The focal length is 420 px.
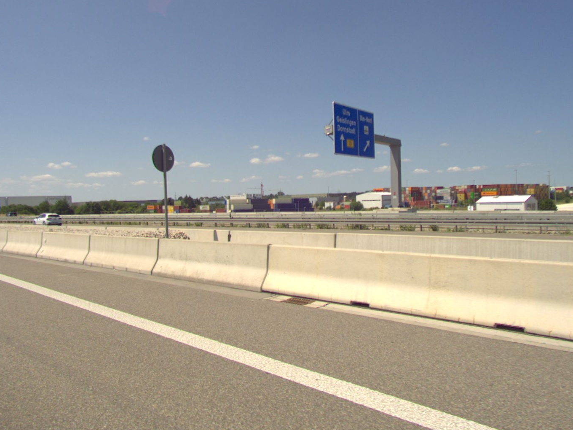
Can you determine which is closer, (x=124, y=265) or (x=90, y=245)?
(x=124, y=265)

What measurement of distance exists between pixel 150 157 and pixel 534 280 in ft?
30.7

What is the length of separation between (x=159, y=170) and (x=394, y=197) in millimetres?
32722

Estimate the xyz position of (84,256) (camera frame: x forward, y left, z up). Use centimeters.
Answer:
(1206, 591, -119)

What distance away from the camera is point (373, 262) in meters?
6.39

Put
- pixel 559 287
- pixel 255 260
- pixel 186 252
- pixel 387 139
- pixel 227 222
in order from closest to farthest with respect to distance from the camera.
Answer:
pixel 559 287, pixel 255 260, pixel 186 252, pixel 227 222, pixel 387 139

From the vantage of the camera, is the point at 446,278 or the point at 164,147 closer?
the point at 446,278

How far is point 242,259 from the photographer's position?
8160mm

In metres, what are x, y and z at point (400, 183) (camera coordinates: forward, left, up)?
(41.24, -11.05, 3.01)

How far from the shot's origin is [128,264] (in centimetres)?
1046

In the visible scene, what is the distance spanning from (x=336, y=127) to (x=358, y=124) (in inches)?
133

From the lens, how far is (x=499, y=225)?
2214 centimetres

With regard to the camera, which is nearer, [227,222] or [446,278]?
[446,278]

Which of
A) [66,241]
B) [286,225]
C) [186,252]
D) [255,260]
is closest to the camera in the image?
[255,260]

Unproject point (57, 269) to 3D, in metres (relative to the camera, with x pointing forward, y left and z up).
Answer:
(11.15, 6.20, -1.43)

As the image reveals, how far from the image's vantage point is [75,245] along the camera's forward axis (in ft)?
41.3

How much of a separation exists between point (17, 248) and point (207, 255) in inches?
421

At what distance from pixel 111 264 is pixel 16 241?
294 inches

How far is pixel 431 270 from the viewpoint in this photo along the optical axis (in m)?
5.86

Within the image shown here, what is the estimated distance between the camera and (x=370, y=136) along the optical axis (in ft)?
120

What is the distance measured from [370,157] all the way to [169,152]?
26937 millimetres

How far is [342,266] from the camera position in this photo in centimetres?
675

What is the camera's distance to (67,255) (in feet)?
41.9
